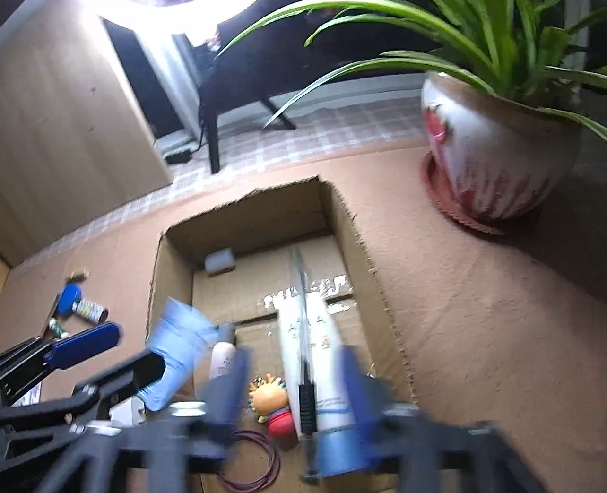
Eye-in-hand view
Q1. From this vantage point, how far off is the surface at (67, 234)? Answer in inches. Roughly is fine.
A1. 18 inches.

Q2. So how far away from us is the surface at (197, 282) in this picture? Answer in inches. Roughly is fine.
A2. 11 inches.

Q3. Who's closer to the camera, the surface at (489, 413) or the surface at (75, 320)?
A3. The surface at (489, 413).

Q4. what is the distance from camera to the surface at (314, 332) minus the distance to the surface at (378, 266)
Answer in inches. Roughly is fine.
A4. -2 inches.

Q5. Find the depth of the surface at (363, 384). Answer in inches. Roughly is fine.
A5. 3 inches.

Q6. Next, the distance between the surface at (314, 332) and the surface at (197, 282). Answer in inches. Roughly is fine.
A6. 6 inches.

